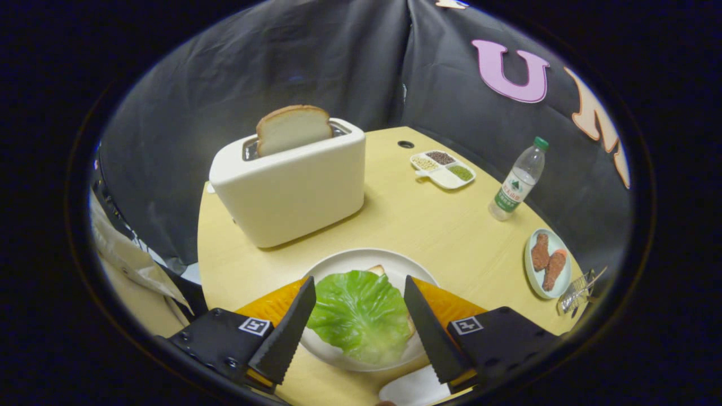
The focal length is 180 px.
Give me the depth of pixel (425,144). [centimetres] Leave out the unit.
56.8
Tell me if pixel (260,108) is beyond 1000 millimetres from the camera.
no
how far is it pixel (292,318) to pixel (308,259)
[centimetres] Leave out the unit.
20.4
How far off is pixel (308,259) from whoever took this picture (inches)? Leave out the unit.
10.9
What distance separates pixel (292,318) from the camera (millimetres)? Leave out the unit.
80
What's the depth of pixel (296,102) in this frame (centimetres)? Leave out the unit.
56.0
